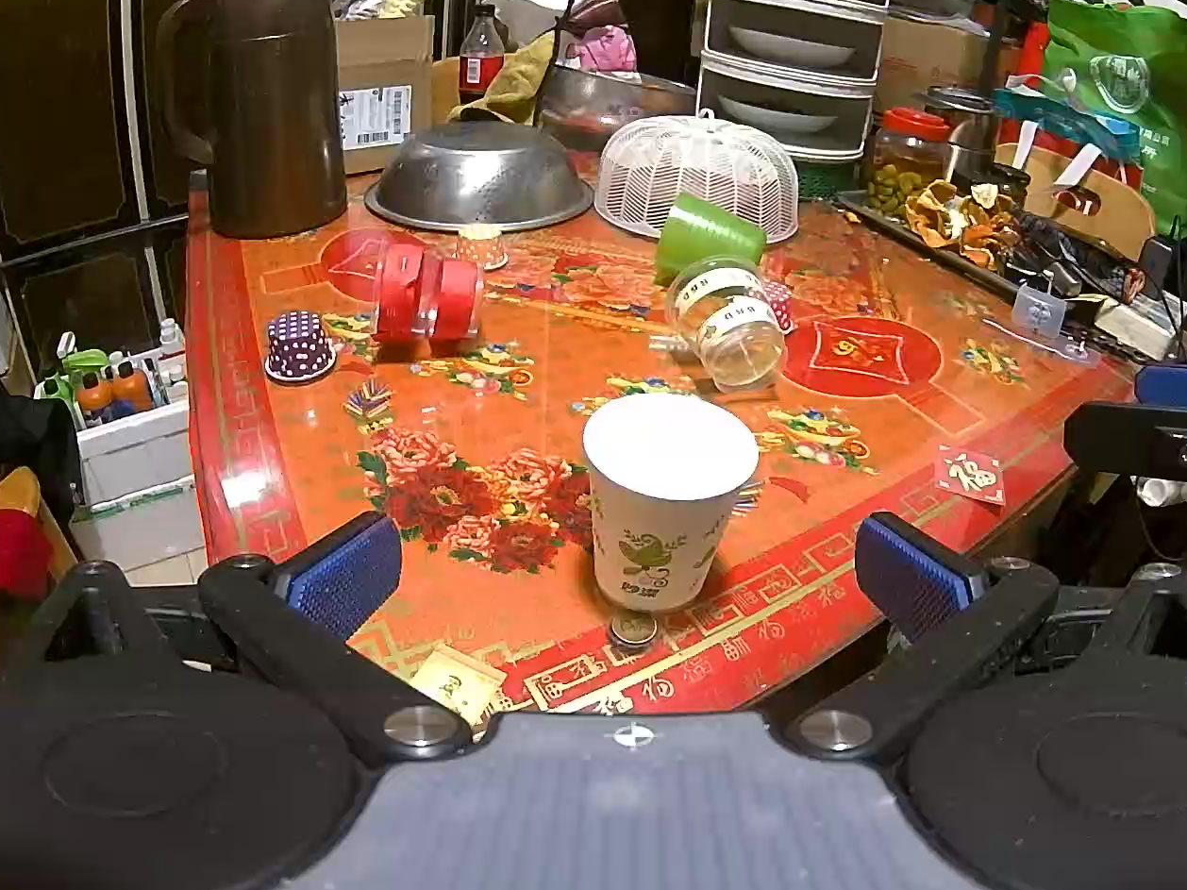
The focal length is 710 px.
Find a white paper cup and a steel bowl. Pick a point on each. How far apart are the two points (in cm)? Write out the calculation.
White paper cup: at (665, 500), depth ~ 25.3 cm
Steel bowl: at (481, 179), depth ~ 67.9 cm
Offset in the image plane ~ 27.9 cm
Depth offset = 67.9 - 25.3 = 42.6 cm
Straight-line distance = sqrt(offset in the image plane**2 + depth offset**2) = sqrt(27.9**2 + 42.6**2) = 50.9 cm
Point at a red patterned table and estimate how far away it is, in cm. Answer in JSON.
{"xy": [873, 387], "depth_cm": 49.1}
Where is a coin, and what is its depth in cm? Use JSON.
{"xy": [632, 628], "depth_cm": 29.1}
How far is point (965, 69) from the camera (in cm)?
103.4
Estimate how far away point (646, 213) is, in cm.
68.2
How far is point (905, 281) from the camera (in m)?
0.67
